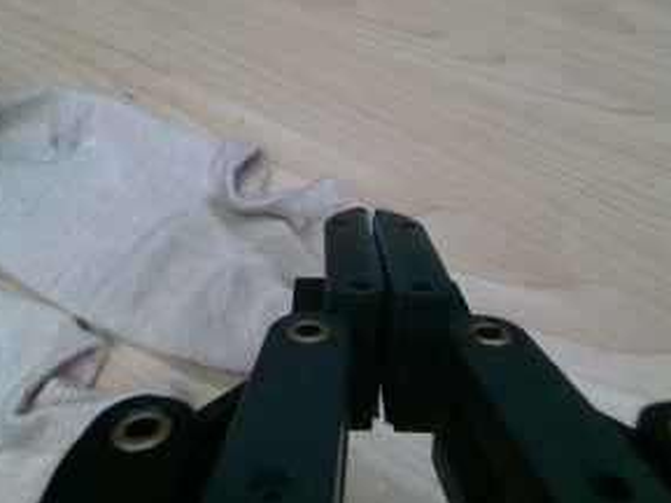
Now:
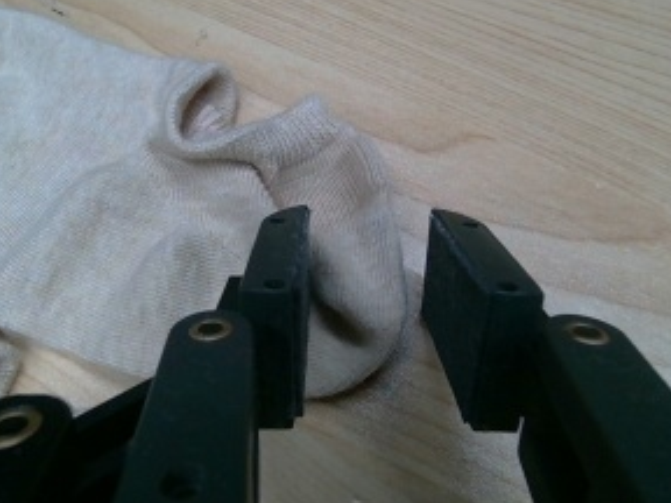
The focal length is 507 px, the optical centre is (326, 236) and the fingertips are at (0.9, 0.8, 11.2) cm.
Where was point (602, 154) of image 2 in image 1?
[531, 225]
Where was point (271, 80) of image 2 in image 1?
[293, 157]
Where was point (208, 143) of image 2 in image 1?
[258, 202]
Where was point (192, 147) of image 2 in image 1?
[248, 204]
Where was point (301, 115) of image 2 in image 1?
[322, 188]
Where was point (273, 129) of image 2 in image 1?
[303, 195]
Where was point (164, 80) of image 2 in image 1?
[215, 153]
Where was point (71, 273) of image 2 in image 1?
[152, 291]
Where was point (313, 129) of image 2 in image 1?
[329, 198]
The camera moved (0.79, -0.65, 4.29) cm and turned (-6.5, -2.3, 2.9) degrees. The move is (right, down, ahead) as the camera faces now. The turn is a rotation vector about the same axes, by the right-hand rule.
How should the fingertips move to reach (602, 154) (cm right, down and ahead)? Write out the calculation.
Same point in image 1: (531, 225)
Lens distortion: small
Corrected for the turn = (531, 225) rotated by (6.5, 2.3, -2.9) degrees = (555, 155)
Shift in x = 555 − 602 = -47 px
Pixels from centre = 555 − 326 = 229 px
Depth = (focal length × move right − pixels from centre × move ahead) / shift = (507 × 0.79 − 229 × 4.29) / (-47) = (400.53 − 982.41) / (-47) = -581.88 / (-47) = 12.4 cm
Right of the camera = (x − centre x) × depth / focal length = (602 − 326) × 12.4 / 507 = 6.8 cm
Down from the camera = (y − centre y) × depth / focal length = (154 − 236) × 12.4 / 507 = -2.0 cm
From the fingertips = (right, down, depth) − fingertips = (6.8, -2.0, 12.4) − (0.9, 0.8, 11.2) = (5.9, -2.8, 1.2) cm
Between the fingers? no
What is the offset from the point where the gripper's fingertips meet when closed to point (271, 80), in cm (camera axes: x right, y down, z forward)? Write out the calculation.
Same point in image 1: (293, 157)
Lens distortion: small
Corrected for the turn = (293, 157) rotated by (6.5, 2.3, -2.9) degrees = (307, 98)
Shift in x = 307 − 271 = 36 px
Pixels from centre = 307 − 326 = -19 px
Depth = (focal length × move right − pixels from centre × move ahead) / shift = (507 × 0.79 − (-19) × 4.29) / 36 = (400.53 − (-81.51)) / 36 = 482.04 / 36 = 13.4 cm
Right of the camera = (x − centre x) × depth / focal length = (271 − 326) × 13.4 / 507 = -1.5 cm
Down from the camera = (y − centre y) × depth / focal length = (80 − 236) × 13.4 / 507 = -4.1 cm
From the fingertips = (right, down, depth) − fingertips = (-1.5, -4.1, 13.4) − (0.9, 0.8, 11.2) = (-2.4, -4.9, 2.2) cm
Between the fingers? no
